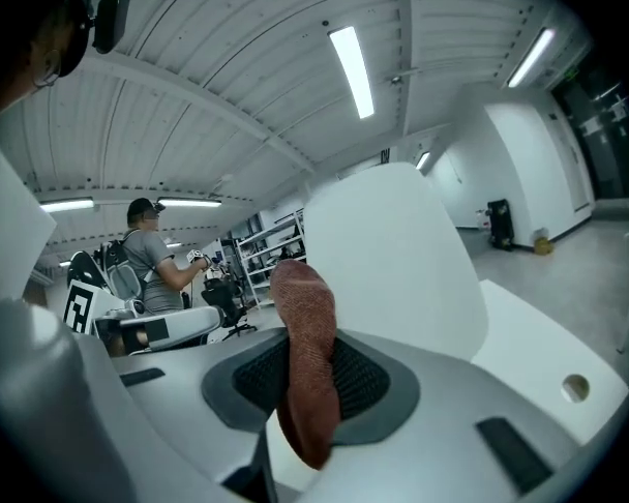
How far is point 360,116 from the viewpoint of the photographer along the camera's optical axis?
154.0cm

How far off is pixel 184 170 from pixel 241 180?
117.6cm

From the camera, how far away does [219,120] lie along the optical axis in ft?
4.555

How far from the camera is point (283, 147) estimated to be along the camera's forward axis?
7.110 feet

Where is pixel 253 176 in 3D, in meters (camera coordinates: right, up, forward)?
(-1.252, 1.565, 2.956)

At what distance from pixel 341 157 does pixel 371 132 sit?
0.791 m

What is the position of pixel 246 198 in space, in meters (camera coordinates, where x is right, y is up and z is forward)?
(-1.754, 1.389, 3.762)

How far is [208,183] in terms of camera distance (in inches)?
99.48

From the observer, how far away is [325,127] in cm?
216.2

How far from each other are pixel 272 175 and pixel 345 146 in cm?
164.8

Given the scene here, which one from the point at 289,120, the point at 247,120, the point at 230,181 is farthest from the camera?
the point at 230,181

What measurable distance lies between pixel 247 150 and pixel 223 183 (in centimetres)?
100.7

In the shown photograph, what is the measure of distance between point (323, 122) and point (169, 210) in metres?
3.512

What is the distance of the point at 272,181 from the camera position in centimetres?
343.6

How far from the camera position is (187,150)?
1.573 meters

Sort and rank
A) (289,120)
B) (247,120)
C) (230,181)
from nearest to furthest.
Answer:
(247,120)
(289,120)
(230,181)

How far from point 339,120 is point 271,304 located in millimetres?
4293

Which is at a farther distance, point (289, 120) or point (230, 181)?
point (230, 181)

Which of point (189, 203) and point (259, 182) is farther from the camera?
point (259, 182)

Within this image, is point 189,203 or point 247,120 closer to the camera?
point 247,120

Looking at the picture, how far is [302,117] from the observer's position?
1.743 meters

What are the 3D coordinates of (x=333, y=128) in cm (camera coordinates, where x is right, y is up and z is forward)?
(32.8, 205.2, 223.0)

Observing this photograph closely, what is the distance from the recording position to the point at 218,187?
2809 millimetres
